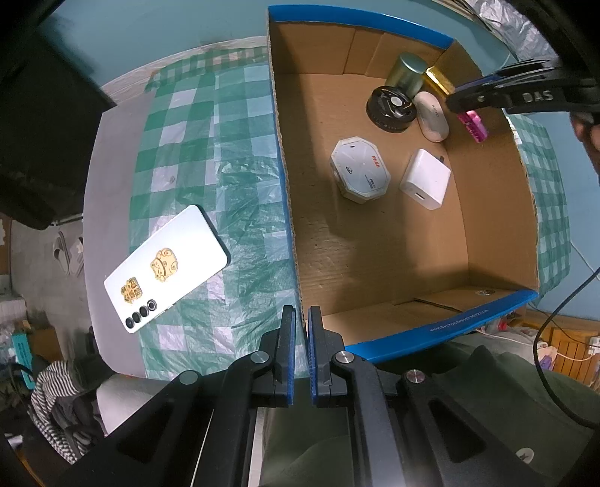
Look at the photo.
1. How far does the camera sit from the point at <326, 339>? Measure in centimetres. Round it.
The camera is 9 centimetres from the point at <326, 339>.
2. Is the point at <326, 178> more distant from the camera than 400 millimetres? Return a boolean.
false
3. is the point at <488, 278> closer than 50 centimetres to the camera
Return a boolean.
true
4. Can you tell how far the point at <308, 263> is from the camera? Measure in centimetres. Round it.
About 22 centimetres from the camera.
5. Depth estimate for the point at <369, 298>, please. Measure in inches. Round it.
Depth: 9 inches.
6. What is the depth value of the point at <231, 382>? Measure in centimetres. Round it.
Depth: 6 centimetres.
